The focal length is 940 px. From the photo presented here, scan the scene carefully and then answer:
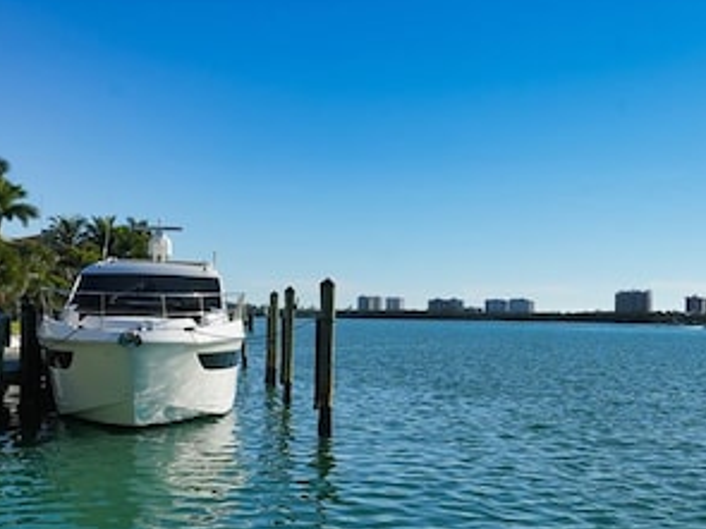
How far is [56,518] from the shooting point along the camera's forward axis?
12.4 m

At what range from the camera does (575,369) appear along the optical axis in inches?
1922

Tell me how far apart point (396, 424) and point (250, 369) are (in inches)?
872

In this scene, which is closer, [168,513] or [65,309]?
[168,513]

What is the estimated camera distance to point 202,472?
15897mm

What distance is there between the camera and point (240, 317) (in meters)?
23.7

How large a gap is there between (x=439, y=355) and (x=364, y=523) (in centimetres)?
5159

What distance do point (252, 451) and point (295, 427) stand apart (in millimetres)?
4145

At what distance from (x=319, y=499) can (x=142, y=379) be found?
6885 millimetres

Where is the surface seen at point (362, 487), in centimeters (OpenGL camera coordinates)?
(16, -352, -1473)

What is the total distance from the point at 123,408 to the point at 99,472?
3.90 meters

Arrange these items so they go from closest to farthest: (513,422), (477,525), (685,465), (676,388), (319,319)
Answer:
(477,525) < (685,465) < (319,319) < (513,422) < (676,388)

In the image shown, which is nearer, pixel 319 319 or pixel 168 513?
pixel 168 513

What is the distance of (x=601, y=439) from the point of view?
67.1ft

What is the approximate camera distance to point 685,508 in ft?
42.5

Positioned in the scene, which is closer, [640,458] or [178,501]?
[178,501]

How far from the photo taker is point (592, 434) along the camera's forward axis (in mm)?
21322

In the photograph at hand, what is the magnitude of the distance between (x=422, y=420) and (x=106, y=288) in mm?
8321

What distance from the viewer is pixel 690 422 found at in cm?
2408

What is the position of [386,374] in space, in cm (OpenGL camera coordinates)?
(151, -487, -4124)

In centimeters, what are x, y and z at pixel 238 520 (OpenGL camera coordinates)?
(-150, -338, -1239)

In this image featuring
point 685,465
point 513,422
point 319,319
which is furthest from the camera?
point 513,422

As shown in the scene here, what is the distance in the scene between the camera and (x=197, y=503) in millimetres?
13372
